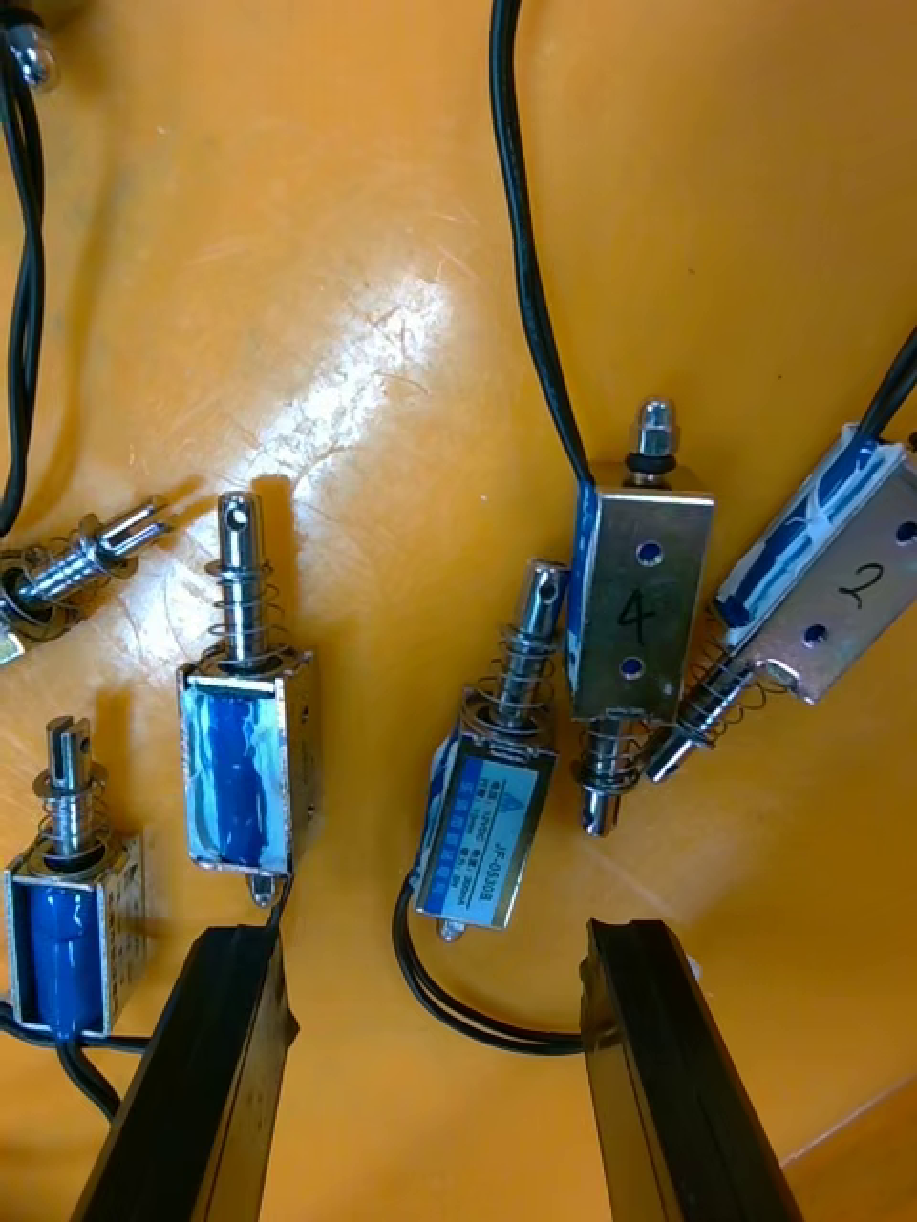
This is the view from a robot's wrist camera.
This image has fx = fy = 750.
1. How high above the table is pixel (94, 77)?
Its height is 0.000 metres.
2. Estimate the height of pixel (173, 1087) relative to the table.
Its height is 0.046 metres.
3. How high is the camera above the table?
The camera is at 0.100 metres.
